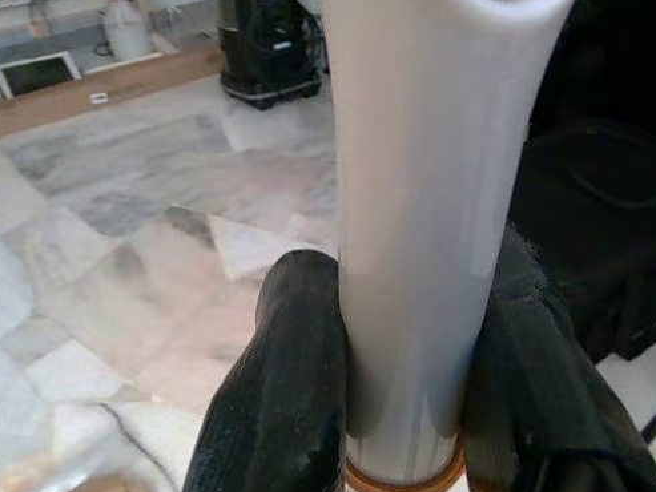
- the spot at pixel (x=9, y=258) vs the spot at pixel (x=80, y=346) nearer: the spot at pixel (x=80, y=346)
- d(the spot at pixel (x=387, y=301), the spot at pixel (x=80, y=346)): 1.09m
- farthest of the spot at pixel (x=387, y=301) and the spot at pixel (x=630, y=177): the spot at pixel (x=630, y=177)
- the spot at pixel (x=439, y=186) camera distance: 0.06m
